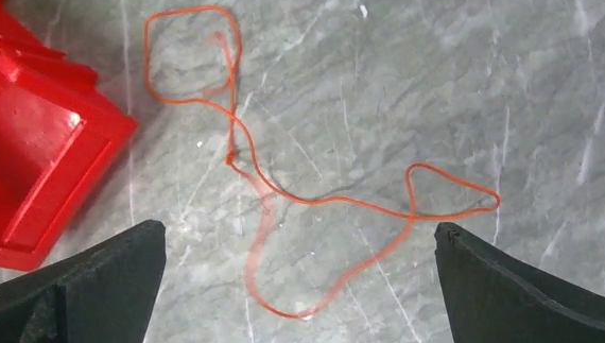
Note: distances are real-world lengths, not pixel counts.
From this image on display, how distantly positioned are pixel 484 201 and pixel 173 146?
0.637 ft

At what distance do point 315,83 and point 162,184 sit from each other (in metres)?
0.119

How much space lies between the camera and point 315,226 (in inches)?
11.13

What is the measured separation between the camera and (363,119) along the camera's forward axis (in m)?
0.273

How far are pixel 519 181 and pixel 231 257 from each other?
17.9 centimetres

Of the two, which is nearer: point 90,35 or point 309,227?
point 309,227

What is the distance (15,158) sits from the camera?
0.321m

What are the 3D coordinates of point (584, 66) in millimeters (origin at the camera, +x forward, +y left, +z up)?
(247, -155, 58)

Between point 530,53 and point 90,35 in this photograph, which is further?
point 90,35

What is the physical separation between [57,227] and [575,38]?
321mm

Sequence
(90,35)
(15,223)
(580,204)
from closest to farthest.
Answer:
(580,204), (15,223), (90,35)

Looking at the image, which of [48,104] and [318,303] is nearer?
[318,303]

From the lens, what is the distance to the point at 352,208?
27.7 centimetres

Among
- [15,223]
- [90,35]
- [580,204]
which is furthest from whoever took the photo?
[90,35]

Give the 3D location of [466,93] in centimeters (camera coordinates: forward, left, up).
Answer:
(26.0, -9.4, 4.4)

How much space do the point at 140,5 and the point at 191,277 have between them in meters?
0.179

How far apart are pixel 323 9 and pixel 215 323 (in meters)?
0.209

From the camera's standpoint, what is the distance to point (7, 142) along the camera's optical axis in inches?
12.66

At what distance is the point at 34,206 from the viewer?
27.2 centimetres

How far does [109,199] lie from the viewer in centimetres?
31.1

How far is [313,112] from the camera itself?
279mm

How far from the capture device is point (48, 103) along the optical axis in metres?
0.313

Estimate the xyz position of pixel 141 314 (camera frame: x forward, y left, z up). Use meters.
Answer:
(0.130, 0.045, -0.040)
